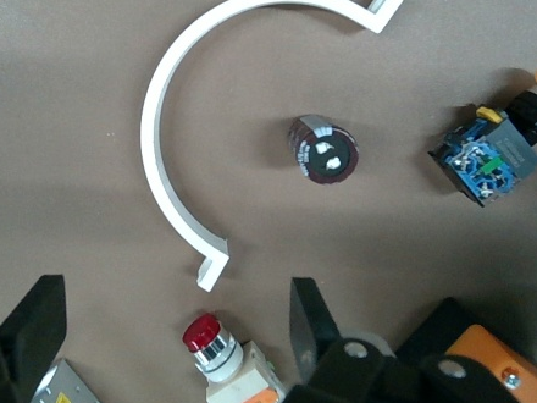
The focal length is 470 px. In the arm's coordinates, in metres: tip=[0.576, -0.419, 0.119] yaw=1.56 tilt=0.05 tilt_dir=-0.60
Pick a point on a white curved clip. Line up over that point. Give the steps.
White curved clip: at (382, 7)
Where the gripper would land: (194, 213)
Error right in the image: about 0.100 m
Error up in the image: about 0.113 m
Image right, in the arm's axes = (cos(yaw), sin(yaw)) = (cos(1.56), sin(1.56)) = (0.011, 1.000)
Image up, in the arm's axes = (-sin(yaw), cos(yaw)) = (-1.000, 0.011)
Move = error right * image right + error up * image up = 0.100 * (0.011, 1.000) + 0.113 * (-1.000, 0.011) = (-0.112, 0.101) m
New position = tip + move = (0.576, -0.419) + (-0.112, 0.101) = (0.464, -0.318) m
Length of the move = sqrt((-0.112)^2 + 0.101^2) = 0.151 m
Lined up before the move (within 0.02 m)? 0.151 >= 0.02, so no
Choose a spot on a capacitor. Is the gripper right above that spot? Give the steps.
Capacitor: at (322, 145)
Where the gripper would land: (194, 213)
Error right in the image: about 0.067 m
Error up in the image: about 0.045 m
Image right, in the arm's axes = (cos(yaw), sin(yaw)) = (cos(1.56), sin(1.56)) = (0.011, 1.000)
Image up, in the arm's axes = (-sin(yaw), cos(yaw)) = (-1.000, 0.011)
Move = error right * image right + error up * image up = 0.067 * (0.011, 1.000) + 0.045 * (-1.000, 0.011) = (-0.044, 0.067) m
New position = tip + move = (0.576, -0.419) + (-0.044, 0.067) = (0.532, -0.352) m
Length of the move = sqrt((-0.044)^2 + 0.067^2) = 0.080 m
Lined up (within 0.02 m)? 0.080 >= 0.02, so no
